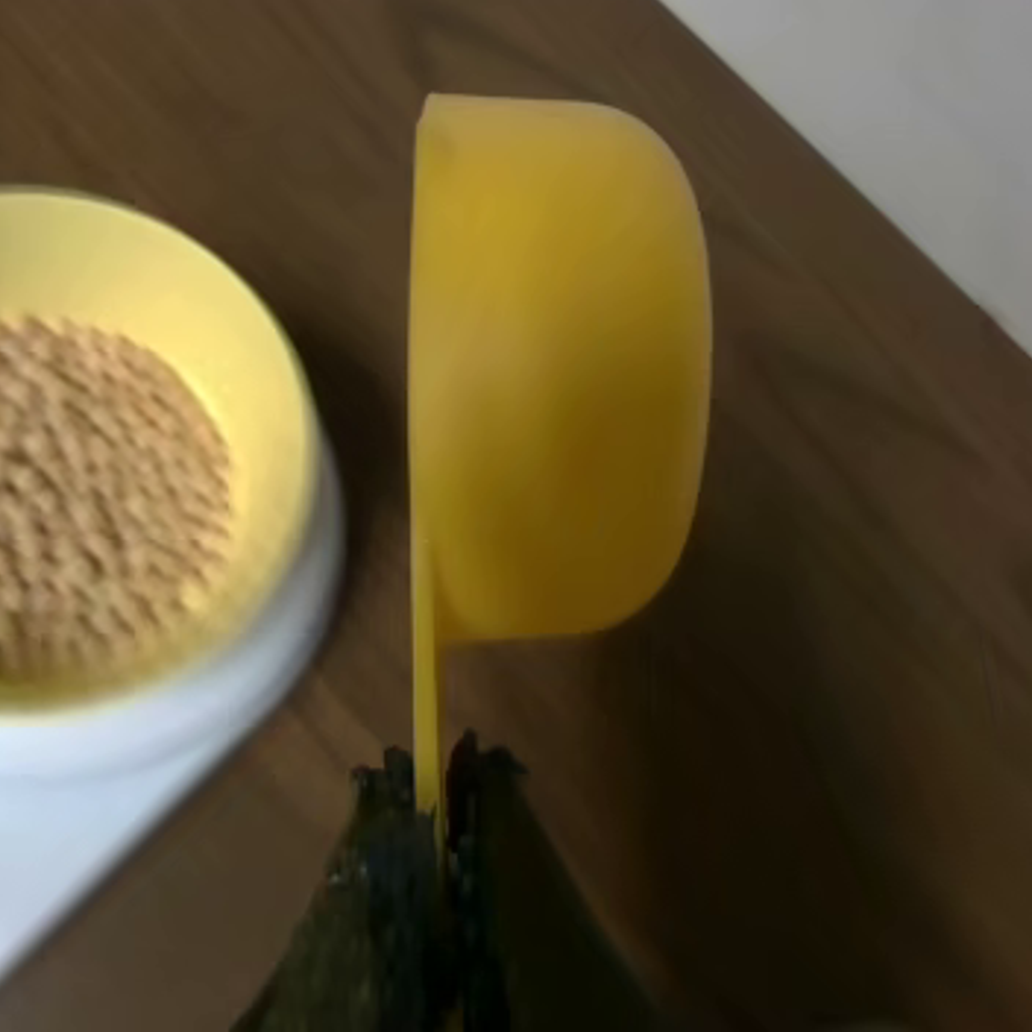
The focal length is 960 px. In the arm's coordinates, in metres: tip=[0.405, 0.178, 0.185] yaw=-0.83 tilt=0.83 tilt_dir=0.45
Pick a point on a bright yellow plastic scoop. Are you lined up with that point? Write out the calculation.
Bright yellow plastic scoop: at (555, 238)
Where the gripper would land, going straight down: (405, 849)
Gap right in the image ≈ 0.008 m
Gap up in the image ≈ 0.058 m
Image right, in the arm's axes = (cos(yaw), sin(yaw)) = (cos(-0.83), sin(-0.83)) = (0.675, -0.738)
Image up, in the arm's axes = (-sin(yaw), cos(yaw)) = (0.738, 0.675)
Move = gap right · image right + gap up · image up = 0.008 · (0.675, -0.738) + 0.058 · (0.738, 0.675) = (0.048, 0.033) m
New position = tip + move = (0.405, 0.178) + (0.048, 0.033) = (0.453, 0.211) m
Length of the move = √(0.048² + 0.033²) = 0.058 m
Lined up (within 0.02 m)? 0.058 ≥ 0.02, so no
